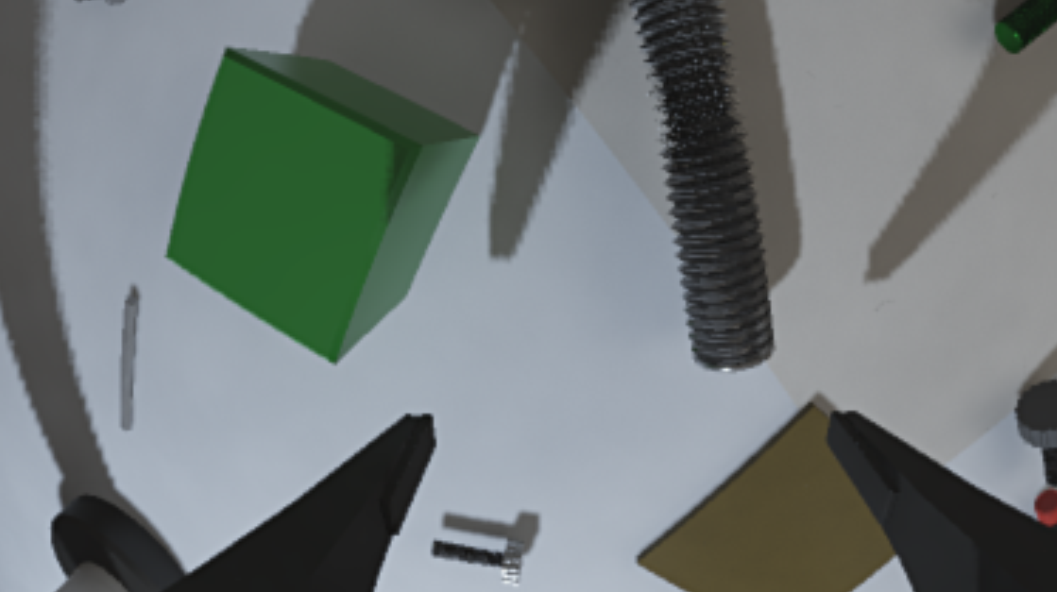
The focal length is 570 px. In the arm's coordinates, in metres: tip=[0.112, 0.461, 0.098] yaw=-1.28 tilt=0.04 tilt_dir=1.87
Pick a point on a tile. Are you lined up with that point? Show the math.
Tile: pixel (775, 536)
Going straight down, the gripper lands at: (632, 370)
Error right in the picture ≈ 0.047 m
Error up in the picture ≈ -0.056 m
Picture right, in the arm's axes = (cos(yaw), sin(yaw)) = (cos(-1.28), sin(-1.28)) = (0.287, -0.958)
Picture up, in the arm's axes = (-sin(yaw), cos(yaw)) = (0.958, 0.287)
Move = error right × picture right + error up × picture up = 0.047 × (0.287, -0.958) + (-0.056) × (0.958, 0.287) = (-0.040, -0.061) m
Goal = tip + move = (0.112, 0.461) + (-0.040, -0.061) = (0.072, 0.400) m
Distance to move = √((-0.040)² + (-0.061)²) = 0.073 m
Lined up (within 0.02 m)? 0.073 ≥ 0.02, so no
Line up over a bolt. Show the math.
Bolt: pixel (485, 556)
Going straight down, the gripper lands at: (632, 370)
Error right in the picture ≈ -0.041 m
Error up in the picture ≈ -0.062 m
Picture right, in the arm's axes = (cos(yaw), sin(yaw)) = (cos(-1.28), sin(-1.28)) = (0.287, -0.958)
Picture up, in the arm's axes = (-sin(yaw), cos(yaw)) = (0.958, 0.287)
Move = error right × picture right + error up × picture up = -0.041 × (0.287, -0.958) + (-0.062) × (0.958, 0.287) = (-0.071, 0.021) m
Goal = tip + move = (0.112, 0.461) + (-0.071, 0.021) = (0.041, 0.482) m
Distance to move = √((-0.071)² + 0.021²) = 0.074 m
Lined up before the move (within 0.02 m)? 0.074 ≥ 0.02, so no
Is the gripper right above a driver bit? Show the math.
Driver bit: pixel (128, 363)
Going straight down, the gripper lands at: (632, 370)
Error right in the picture ≈ -0.171 m
Error up in the picture ≈ -0.007 m
Picture right, in the arm's axes = (cos(yaw), sin(yaw)) = (cos(-1.28), sin(-1.28)) = (0.287, -0.958)
Picture up, in the arm's axes = (-sin(yaw), cos(yaw)) = (0.958, 0.287)
Move = error right × picture right + error up × picture up = -0.171 × (0.287, -0.958) + (-0.007) × (0.958, 0.287) = (-0.056, 0.162) m
Goal = tip + move = (0.112, 0.461) + (-0.056, 0.162) = (0.056, 0.623) m
Distance to move = √((-0.056)² + 0.162²) = 0.171 m
Lined up (within 0.02 m)? 0.171 ≥ 0.02, so no
